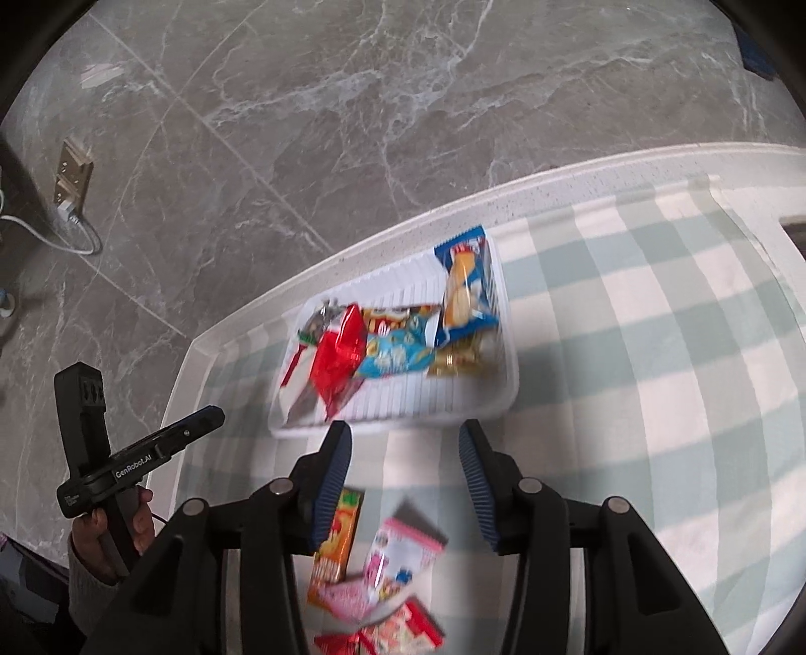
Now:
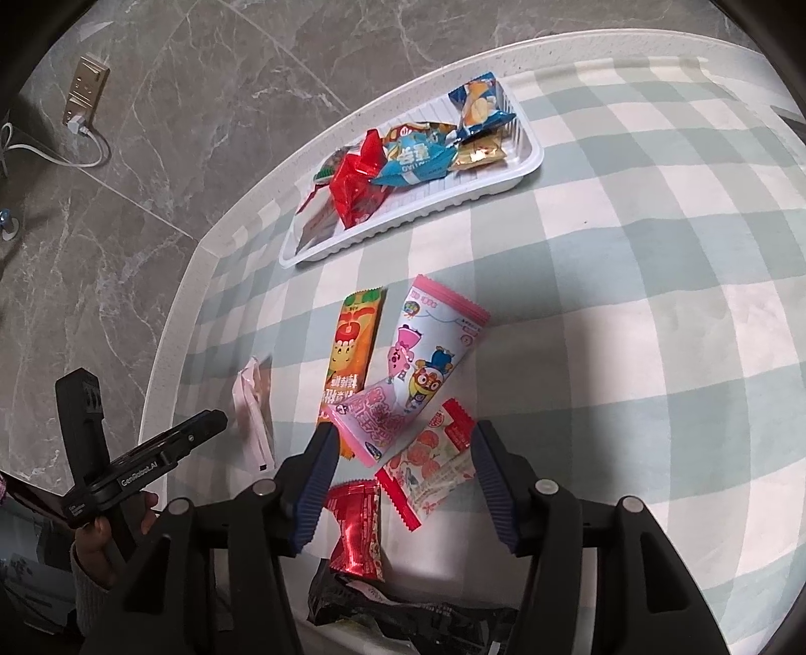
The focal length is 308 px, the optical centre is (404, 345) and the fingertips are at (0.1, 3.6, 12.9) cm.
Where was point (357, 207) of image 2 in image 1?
[338, 392]
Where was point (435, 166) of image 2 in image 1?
[413, 368]
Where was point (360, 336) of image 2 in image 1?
[342, 534]
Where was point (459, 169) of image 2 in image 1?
[436, 374]
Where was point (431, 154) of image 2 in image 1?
[409, 359]
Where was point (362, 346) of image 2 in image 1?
[343, 543]
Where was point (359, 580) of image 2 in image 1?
out of view
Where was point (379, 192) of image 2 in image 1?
[359, 381]
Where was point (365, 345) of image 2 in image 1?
[346, 543]
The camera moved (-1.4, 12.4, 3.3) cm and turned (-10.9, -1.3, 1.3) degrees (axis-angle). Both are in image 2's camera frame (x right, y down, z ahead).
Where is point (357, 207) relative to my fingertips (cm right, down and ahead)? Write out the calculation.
Match in image 1: (338, 392)
Lens distortion: too large to triangulate
Depth by eye ≈ 26.3 cm
Right of the camera ≈ -4.3 cm
Down from the camera ≈ -12.8 cm
Offset = (right, down, depth) - fingertips = (-4.3, -12.8, 26.3) - (0.1, 3.6, 12.9) = (-4.4, -16.4, 13.4) cm
Between the fingers? no
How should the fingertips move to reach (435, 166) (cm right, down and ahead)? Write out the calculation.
Match in image 1: (413, 368)
Lens distortion: too large to triangulate
Depth by eye ≈ 23.1 cm
Right of the camera ≈ 2.7 cm
Down from the camera ≈ -15.4 cm
Offset = (right, down, depth) - fingertips = (2.7, -15.4, 23.1) - (0.1, 3.6, 12.9) = (2.6, -19.0, 10.2) cm
Between the fingers? no
